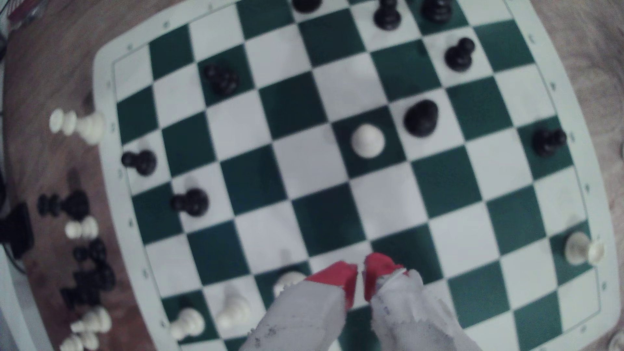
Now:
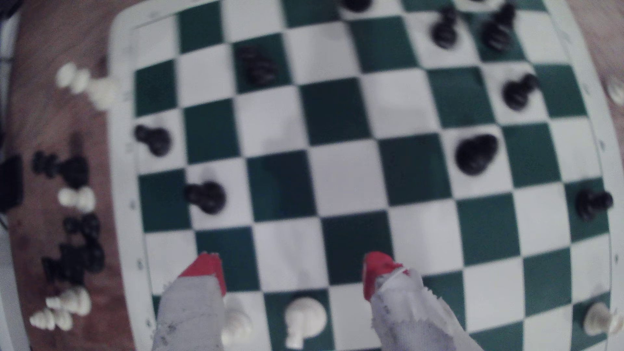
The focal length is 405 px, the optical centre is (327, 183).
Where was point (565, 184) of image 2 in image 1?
[518, 128]
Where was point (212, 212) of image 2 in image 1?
[198, 214]
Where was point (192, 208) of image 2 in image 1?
[181, 214]
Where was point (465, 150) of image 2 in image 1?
[412, 117]
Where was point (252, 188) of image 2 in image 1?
[229, 186]
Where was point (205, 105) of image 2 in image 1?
[179, 123]
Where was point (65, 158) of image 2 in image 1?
[65, 196]
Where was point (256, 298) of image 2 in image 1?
[248, 280]
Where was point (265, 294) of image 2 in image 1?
[255, 276]
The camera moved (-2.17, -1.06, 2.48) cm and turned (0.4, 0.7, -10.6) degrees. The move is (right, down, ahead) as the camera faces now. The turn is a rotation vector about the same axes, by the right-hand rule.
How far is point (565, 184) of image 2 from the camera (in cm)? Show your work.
Match in image 1: (518, 128)
Lens distortion: too large to triangulate
Depth by eye ≈ 20.3 cm
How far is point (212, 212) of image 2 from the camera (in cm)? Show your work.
Match in image 1: (198, 214)
Lens distortion: too large to triangulate
Depth by eye ≈ 21.6 cm
